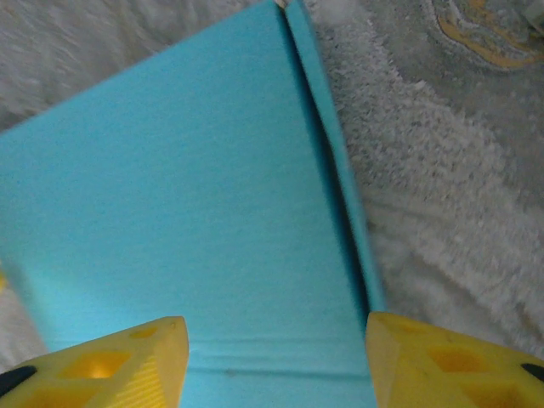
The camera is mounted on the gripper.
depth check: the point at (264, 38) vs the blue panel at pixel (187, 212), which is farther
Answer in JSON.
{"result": "blue panel at pixel (187, 212)"}

